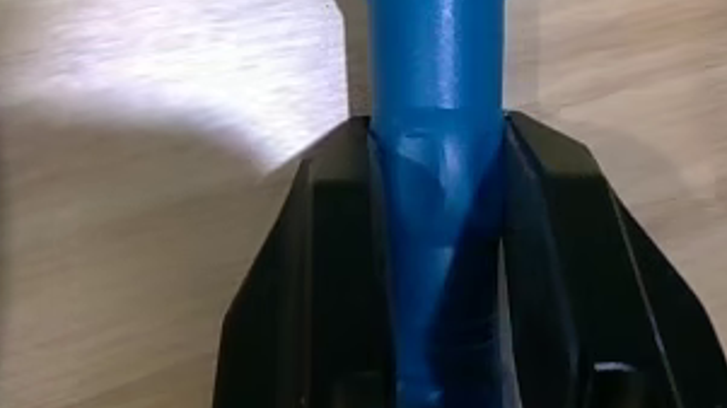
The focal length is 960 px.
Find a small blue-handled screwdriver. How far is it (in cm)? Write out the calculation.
Pixel: (440, 1)
Edge pixels: (373, 91), (501, 91)
Size in pixels = 501 - 373 = 128 px
Physical size: about 1.6 cm
Depth = focal length * physical size / size in pixels = 960 * 1.6 / 128 = 12.0 cm
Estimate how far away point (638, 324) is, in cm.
9.1
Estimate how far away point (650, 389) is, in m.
0.085
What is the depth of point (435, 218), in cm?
11.9
